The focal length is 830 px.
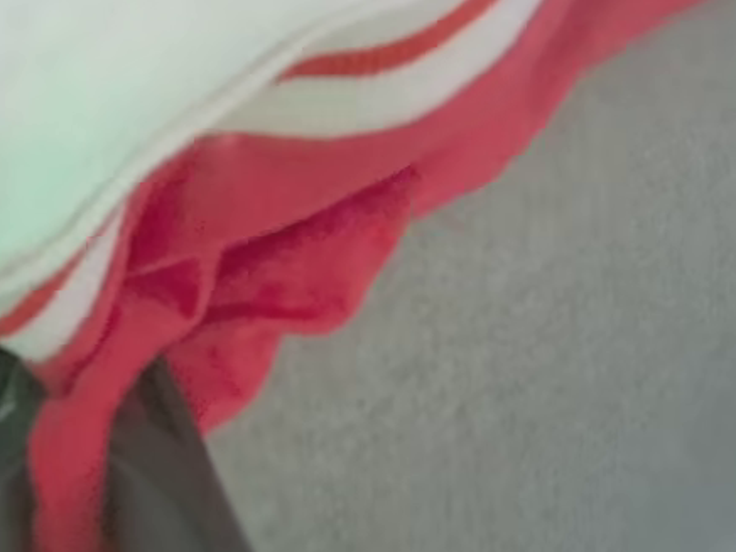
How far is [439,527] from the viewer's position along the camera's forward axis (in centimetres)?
16.4

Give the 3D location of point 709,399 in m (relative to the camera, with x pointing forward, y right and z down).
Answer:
(0.228, 0.075, 0.027)

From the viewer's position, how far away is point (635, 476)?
20.9cm

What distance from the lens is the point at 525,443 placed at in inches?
7.07

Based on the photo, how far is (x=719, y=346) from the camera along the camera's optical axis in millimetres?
229

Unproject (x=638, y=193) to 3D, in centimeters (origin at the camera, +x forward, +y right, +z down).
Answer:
(20.1, 5.5, -1.9)

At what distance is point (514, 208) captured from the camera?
6.82 inches

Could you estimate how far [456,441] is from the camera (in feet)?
0.54

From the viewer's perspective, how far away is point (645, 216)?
20.4 cm

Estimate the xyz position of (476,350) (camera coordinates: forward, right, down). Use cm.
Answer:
(16.8, 1.9, 1.3)

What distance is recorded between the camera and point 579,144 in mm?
186

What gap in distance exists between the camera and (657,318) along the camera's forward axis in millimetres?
209
